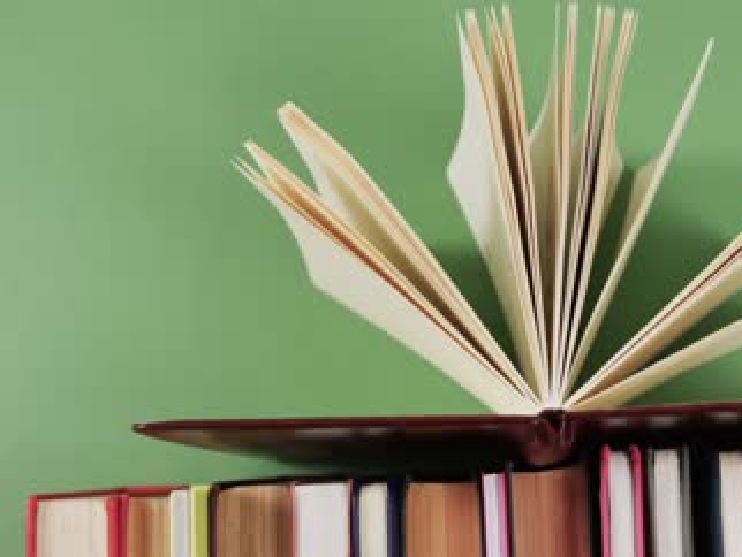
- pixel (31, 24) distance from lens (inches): 26.9
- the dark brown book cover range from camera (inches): 20.7
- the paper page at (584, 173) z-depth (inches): 21.7
